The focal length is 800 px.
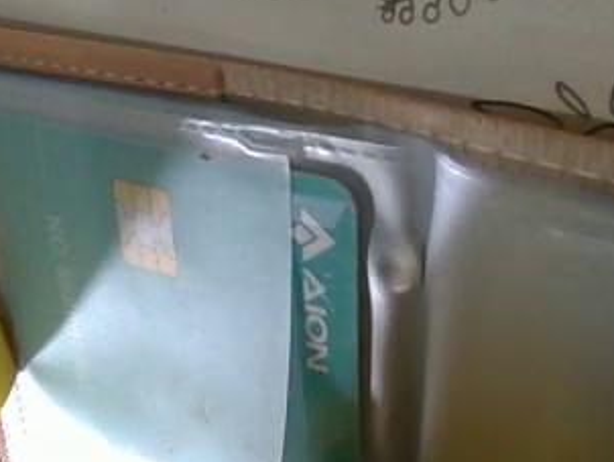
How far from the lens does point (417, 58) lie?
0.072 metres

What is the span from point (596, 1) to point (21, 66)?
70mm

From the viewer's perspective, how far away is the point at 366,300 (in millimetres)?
80

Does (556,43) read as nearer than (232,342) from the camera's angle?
Yes

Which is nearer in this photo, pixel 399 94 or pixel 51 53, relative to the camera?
pixel 399 94

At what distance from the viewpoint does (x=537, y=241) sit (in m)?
0.068

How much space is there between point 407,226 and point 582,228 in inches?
0.62

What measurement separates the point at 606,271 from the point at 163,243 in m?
0.049

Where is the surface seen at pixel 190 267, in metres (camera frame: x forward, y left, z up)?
(0.091, 0.014, -0.004)

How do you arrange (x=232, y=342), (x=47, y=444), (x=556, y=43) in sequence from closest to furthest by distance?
(x=556, y=43) → (x=232, y=342) → (x=47, y=444)

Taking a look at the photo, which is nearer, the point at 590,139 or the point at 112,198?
the point at 590,139

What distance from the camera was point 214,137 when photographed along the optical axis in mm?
82

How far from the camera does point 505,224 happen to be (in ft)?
0.226

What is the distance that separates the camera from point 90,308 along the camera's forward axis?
0.344 ft

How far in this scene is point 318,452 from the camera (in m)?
0.093

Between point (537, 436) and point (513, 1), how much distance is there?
0.040 meters

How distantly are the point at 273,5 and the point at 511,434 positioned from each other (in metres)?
0.048

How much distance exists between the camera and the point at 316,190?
0.255 ft

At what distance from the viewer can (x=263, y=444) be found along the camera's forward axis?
0.098 meters

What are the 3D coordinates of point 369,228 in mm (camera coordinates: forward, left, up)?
(77, -6, 0)

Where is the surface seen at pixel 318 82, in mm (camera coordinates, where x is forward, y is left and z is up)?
(77, -1, 14)

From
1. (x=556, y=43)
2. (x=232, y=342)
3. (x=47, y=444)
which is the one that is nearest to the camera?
(x=556, y=43)

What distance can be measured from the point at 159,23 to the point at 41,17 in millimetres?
21
